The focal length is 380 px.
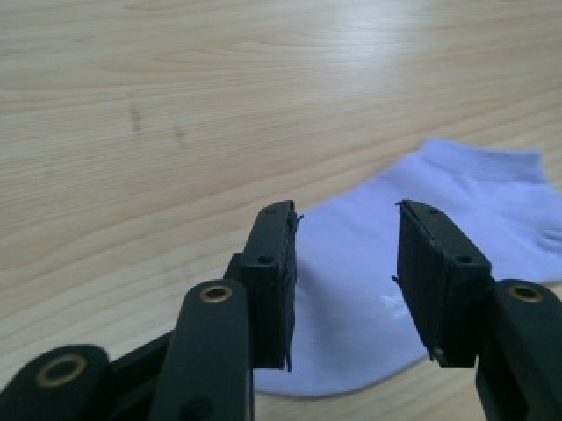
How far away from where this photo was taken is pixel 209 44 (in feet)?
0.803

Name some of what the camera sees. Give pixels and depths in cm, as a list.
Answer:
- sock (473, 202): 18.5 cm

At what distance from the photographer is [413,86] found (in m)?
0.234

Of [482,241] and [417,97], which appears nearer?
[482,241]

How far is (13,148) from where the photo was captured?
19.9 centimetres

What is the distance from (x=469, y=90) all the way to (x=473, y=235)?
11.0cm

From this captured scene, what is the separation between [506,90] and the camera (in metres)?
0.236

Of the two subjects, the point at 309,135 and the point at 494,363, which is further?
the point at 309,135

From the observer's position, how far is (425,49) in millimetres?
252

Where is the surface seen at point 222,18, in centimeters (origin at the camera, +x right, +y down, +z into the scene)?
(-3.9, -12.9, 25.8)

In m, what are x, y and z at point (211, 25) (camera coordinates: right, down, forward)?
(-0.045, -0.122, 0.254)

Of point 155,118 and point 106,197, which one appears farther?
point 155,118

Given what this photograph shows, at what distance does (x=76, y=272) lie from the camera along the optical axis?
0.553 feet

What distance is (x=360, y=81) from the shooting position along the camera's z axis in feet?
0.767

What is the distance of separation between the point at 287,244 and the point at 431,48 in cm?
22.7

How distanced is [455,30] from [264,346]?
10.84 inches

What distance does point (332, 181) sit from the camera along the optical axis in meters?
0.196

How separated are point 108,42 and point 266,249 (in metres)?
0.220
